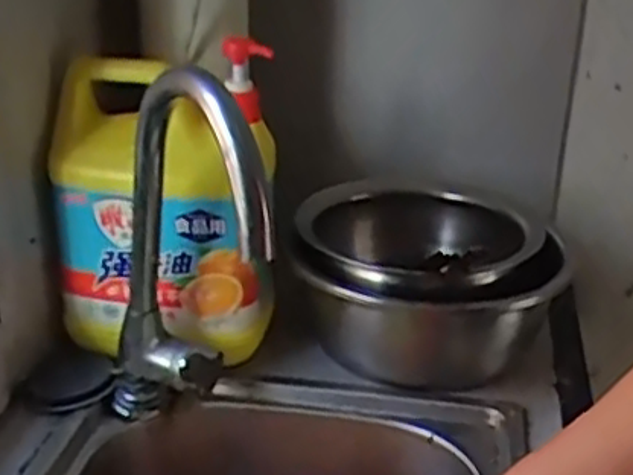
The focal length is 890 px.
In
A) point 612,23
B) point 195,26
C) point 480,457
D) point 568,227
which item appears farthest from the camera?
point 568,227

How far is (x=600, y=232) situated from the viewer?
43.64 inches

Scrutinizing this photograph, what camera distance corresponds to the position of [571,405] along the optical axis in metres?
0.835

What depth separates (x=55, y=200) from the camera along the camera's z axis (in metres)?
0.801

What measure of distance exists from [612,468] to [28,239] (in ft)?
1.818

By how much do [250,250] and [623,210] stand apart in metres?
0.670

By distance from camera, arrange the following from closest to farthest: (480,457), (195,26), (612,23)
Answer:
(480,457)
(195,26)
(612,23)

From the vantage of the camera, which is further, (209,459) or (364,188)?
(364,188)

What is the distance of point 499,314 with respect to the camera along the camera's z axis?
810mm

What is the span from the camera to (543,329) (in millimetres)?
874

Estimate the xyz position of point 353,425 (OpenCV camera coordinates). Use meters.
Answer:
(0.035, 0.175, 0.821)

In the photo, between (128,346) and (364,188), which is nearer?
(128,346)

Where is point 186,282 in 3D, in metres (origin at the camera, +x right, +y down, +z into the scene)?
(-0.120, 0.042, 0.826)

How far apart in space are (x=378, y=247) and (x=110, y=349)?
0.290m

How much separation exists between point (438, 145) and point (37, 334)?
551 mm

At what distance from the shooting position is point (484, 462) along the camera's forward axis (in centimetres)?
78.0

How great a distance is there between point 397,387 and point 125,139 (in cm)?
35.4

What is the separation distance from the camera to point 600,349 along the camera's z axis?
1.123 m

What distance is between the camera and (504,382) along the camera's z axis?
84.9 centimetres

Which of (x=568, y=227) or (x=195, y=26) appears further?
(x=568, y=227)

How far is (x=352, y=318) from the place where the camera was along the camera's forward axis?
2.770 ft

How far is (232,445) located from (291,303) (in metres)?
0.159

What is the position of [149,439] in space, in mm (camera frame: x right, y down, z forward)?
(-150, 182, 807)
